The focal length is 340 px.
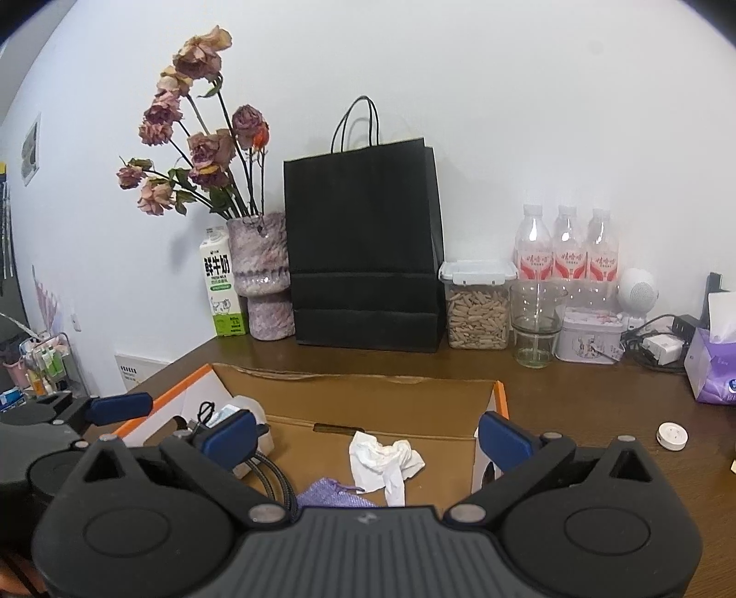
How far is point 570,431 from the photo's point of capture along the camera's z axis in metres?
0.31

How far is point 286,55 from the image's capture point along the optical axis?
0.53 meters

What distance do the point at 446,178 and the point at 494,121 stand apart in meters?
0.14

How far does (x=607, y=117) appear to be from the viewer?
1.304 ft

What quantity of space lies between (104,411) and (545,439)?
249 millimetres

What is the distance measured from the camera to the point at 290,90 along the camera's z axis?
0.56 meters

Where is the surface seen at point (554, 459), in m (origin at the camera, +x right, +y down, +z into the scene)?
(0.047, 0.032, 0.073)

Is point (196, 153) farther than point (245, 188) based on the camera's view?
No

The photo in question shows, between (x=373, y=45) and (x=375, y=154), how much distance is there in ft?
0.91

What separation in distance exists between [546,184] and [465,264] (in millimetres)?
208

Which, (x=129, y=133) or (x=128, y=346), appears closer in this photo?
(x=129, y=133)

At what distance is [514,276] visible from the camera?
1.532 feet

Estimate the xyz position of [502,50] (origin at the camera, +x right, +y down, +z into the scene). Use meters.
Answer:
(0.235, -0.495, 0.415)

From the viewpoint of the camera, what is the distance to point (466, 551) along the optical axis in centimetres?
4.6

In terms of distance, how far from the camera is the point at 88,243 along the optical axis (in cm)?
95.8

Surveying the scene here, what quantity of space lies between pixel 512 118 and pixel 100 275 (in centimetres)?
136.4

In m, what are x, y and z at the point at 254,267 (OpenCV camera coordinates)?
(-0.207, -0.117, 0.588)

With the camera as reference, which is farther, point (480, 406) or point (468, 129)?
point (468, 129)

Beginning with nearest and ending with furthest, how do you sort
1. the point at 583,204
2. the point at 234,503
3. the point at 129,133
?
1. the point at 234,503
2. the point at 583,204
3. the point at 129,133

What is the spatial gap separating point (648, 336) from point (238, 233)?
0.75m

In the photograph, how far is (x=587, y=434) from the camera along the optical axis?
30.2cm

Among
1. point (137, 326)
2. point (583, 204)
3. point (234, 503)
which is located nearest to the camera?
point (234, 503)

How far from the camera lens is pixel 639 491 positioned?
5.0 centimetres
